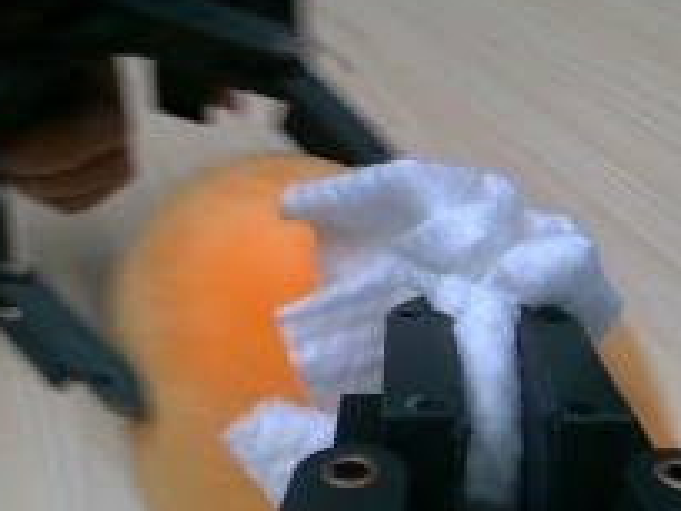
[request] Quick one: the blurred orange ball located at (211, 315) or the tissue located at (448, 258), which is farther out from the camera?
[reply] blurred orange ball
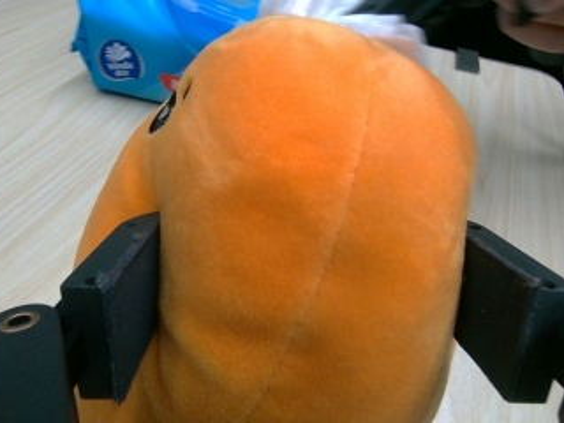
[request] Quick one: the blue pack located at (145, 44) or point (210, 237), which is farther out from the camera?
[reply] blue pack located at (145, 44)
